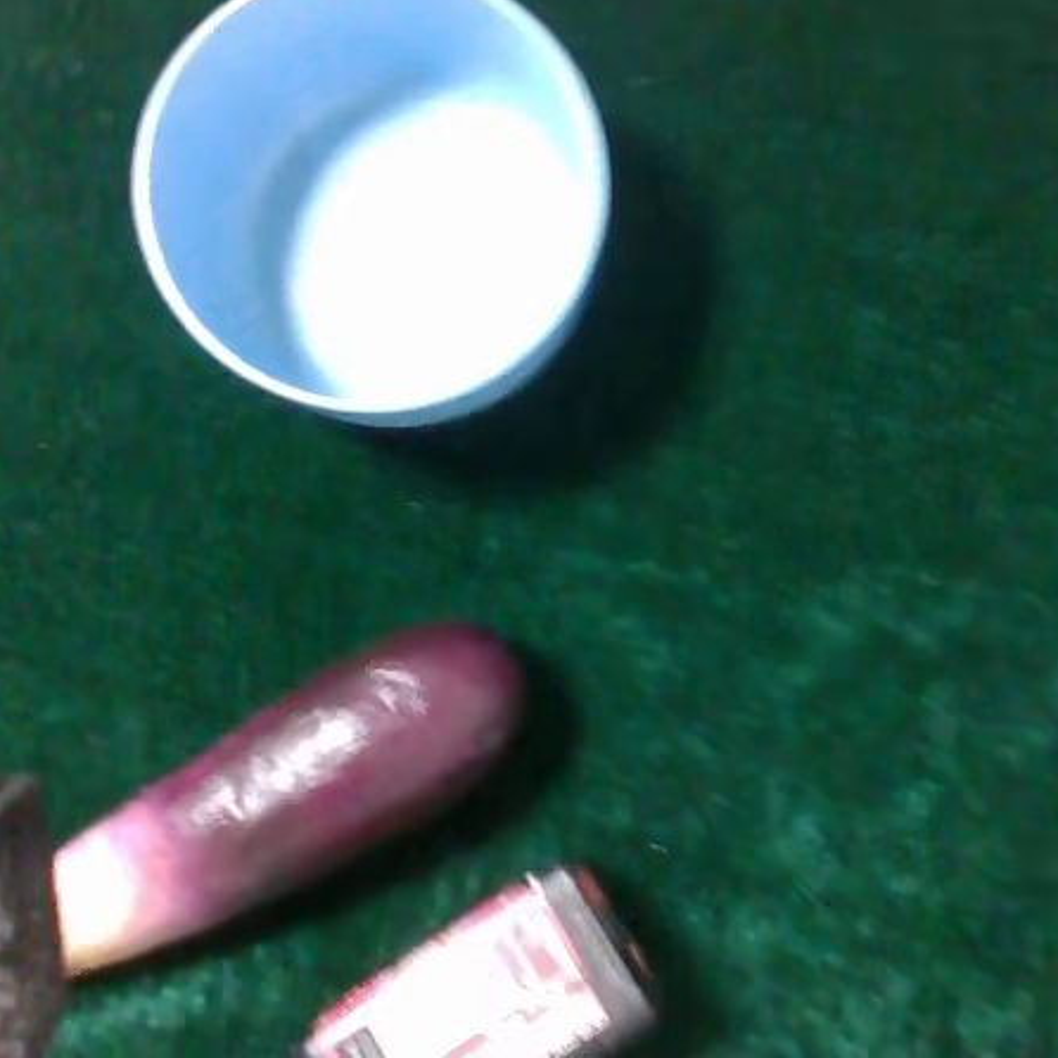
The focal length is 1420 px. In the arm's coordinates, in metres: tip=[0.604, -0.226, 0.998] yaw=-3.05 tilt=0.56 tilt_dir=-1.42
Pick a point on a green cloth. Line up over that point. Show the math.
Green cloth: pixel (914, 518)
Spot straight below the gripper: (616, 778)
Offset right in the picture ≈ 0.082 m
Offset up in the picture ≈ 0.069 m
Picture right, in the arm's axes = (cos(yaw), sin(yaw)) = (cos(-3.05), sin(-3.05)) = (-0.996, -0.091)
Picture up, in the arm's axes = (-sin(yaw), cos(yaw)) = (0.091, -0.996)
Move = offset right * picture right + offset up * picture up = 0.082 * (-0.996, -0.091) + 0.069 * (0.091, -0.996) = (-0.075, -0.076) m
Goal = tip + move = (0.604, -0.226) + (-0.075, -0.076) = (0.529, -0.302) m
Length of the move = sqrt((-0.075)^2 + (-0.076)^2) = 0.107 m
Lined up before moving (within 0.02 m)? 0.107 >= 0.02, so no
